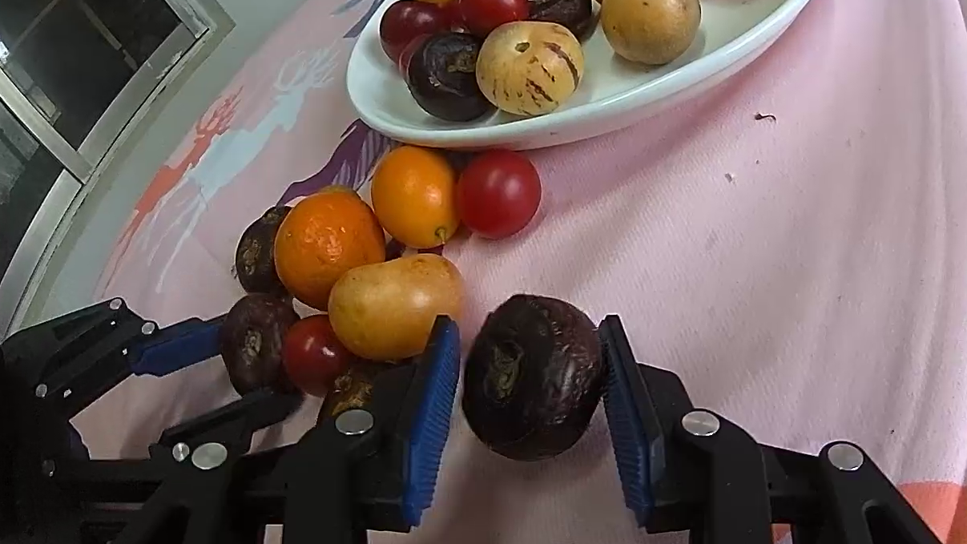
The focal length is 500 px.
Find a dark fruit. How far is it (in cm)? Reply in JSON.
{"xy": [533, 373], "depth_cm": 10.3}
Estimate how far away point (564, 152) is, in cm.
19.1
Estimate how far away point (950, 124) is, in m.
0.12
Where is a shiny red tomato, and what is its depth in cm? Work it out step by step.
Position in the image: (497, 189)
Endpoints: (498, 151), (498, 237)
Size in pixels = 237 − 151 = 86 px
Actual size ≈ 2.9 cm
Distance = focal length × actual size / size in pixels = 500 × 2.9 / 86 = 16.9 cm
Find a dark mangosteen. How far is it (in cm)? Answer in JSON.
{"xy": [559, 1], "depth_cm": 20.8}
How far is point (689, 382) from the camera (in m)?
0.12
